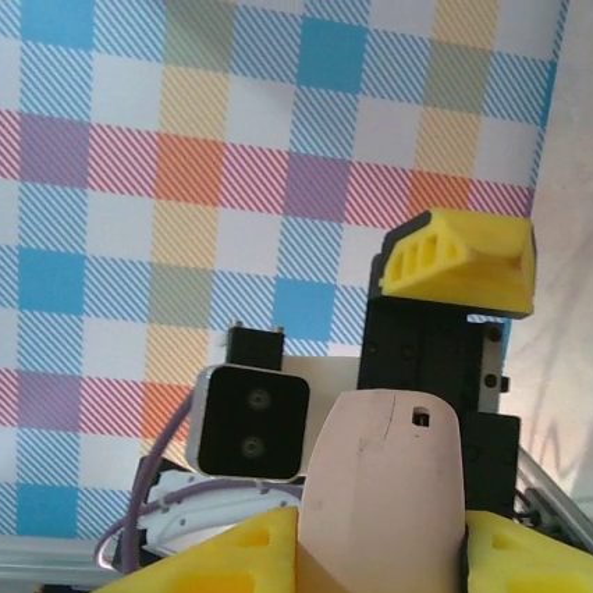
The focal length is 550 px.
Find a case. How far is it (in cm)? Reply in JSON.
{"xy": [382, 487], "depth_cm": 8.2}
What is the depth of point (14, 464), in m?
0.80
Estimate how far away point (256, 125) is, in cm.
74.1
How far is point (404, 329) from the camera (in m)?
0.22
